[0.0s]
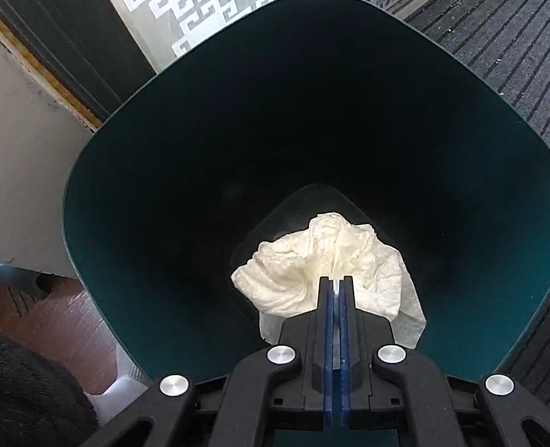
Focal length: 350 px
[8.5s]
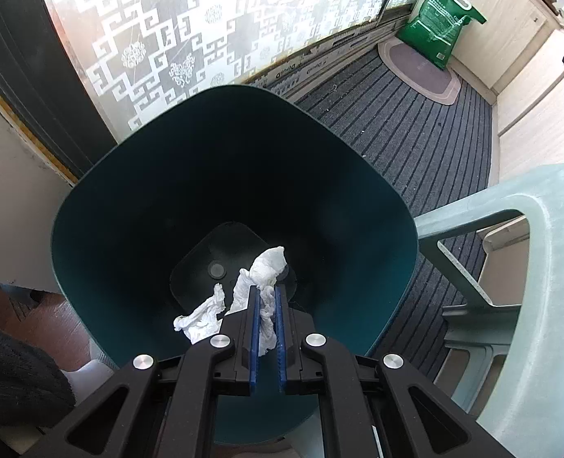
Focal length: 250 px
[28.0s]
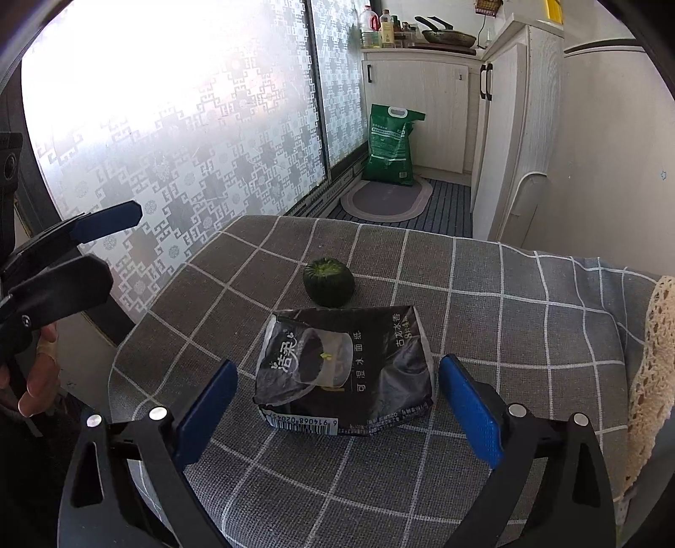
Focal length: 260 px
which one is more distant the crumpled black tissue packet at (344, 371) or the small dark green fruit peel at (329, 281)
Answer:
the small dark green fruit peel
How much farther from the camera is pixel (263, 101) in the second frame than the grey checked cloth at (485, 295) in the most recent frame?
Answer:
6.1 cm
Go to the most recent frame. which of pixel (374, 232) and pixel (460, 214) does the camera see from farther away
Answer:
pixel (460, 214)
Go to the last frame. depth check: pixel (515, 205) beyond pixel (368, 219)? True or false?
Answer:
false
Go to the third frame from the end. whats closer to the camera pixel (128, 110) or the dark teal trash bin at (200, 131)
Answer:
pixel (128, 110)
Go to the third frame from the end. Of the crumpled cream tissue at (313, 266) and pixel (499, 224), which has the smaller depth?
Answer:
the crumpled cream tissue at (313, 266)
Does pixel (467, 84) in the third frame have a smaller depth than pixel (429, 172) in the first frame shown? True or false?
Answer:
false
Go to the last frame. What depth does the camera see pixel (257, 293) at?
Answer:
15.1 cm
